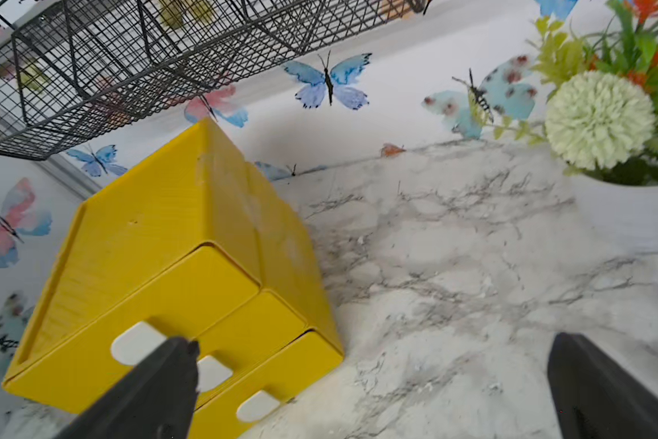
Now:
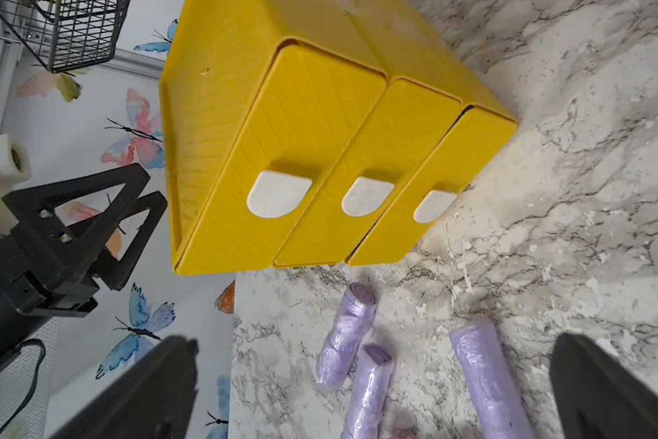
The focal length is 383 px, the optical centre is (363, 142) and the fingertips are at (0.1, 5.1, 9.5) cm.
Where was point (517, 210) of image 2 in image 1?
[320, 434]
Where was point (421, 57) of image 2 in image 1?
[292, 278]
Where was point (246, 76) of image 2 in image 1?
[166, 246]
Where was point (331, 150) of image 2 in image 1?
[198, 324]
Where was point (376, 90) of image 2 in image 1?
[250, 293]
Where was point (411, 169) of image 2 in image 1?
[251, 364]
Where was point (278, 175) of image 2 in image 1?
[149, 329]
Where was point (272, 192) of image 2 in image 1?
[136, 341]
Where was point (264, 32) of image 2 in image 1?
[196, 228]
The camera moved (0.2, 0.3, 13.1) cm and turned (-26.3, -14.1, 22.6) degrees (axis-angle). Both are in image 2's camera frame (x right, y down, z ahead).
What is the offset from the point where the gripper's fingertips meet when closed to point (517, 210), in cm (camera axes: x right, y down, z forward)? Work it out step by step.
Same point in image 1: (320, 434)
Lens distortion: small, but non-square pixels can throw off triangulation
Depth by eye ≈ 31.9 cm
Right of the camera ≈ 12.8 cm
Down from the camera ≈ 5.2 cm
From the fingertips = (right, down, depth) - fingertips = (12.8, 5.2, 31.9) - (0.1, 5.1, 9.5) = (12.7, 0.1, 22.4) cm
Between the fingers? no
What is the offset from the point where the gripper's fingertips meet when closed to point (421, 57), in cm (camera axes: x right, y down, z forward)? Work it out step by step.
Same point in image 1: (292, 278)
Lens distortion: small, but non-square pixels can throw off triangulation
Depth by eye ≈ 28.3 cm
Right of the camera ≈ 4.3 cm
Down from the camera ≈ -5.9 cm
From the fingertips = (right, down, depth) - fingertips = (4.3, -5.9, 28.3) - (0.1, 5.1, 9.5) = (4.2, -11.0, 18.8) cm
Between the fingers? no
